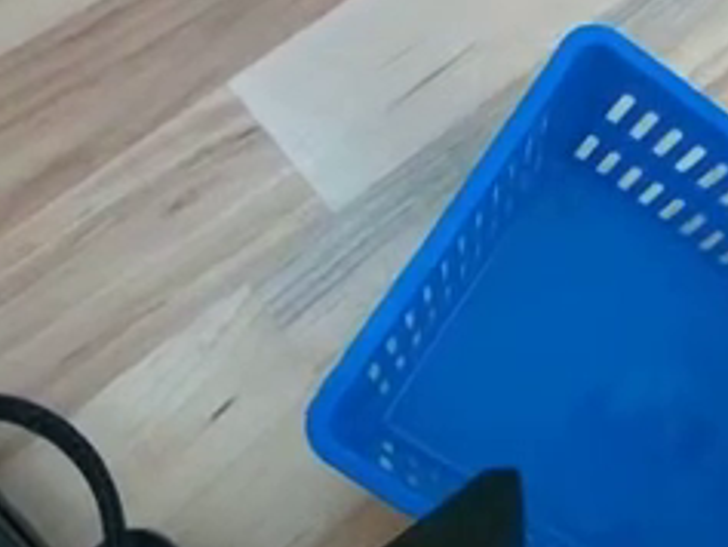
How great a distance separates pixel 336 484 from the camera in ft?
0.853

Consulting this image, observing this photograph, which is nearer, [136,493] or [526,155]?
[526,155]

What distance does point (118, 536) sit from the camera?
0.225 m

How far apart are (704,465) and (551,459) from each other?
0.146ft

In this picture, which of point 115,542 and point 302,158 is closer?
point 115,542

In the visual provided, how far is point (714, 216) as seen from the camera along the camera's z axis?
0.251 m

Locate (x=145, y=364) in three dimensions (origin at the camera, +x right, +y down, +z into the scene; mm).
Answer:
(-52, 23, 262)

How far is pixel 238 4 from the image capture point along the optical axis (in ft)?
0.907

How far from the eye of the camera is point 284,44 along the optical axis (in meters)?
0.276

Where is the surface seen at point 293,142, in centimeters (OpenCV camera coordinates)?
(-1.7, -3.4, 27.2)

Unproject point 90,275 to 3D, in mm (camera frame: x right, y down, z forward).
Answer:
(-65, 1, 265)

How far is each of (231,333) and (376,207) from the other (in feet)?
0.162

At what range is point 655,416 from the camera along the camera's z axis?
0.265m

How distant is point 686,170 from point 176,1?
5.43 inches

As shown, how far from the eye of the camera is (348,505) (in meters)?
0.259

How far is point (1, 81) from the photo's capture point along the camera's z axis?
271mm

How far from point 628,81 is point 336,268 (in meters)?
0.091

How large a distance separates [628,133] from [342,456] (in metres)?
0.107

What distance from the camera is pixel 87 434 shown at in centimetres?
25.9

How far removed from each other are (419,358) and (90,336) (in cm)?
8.0
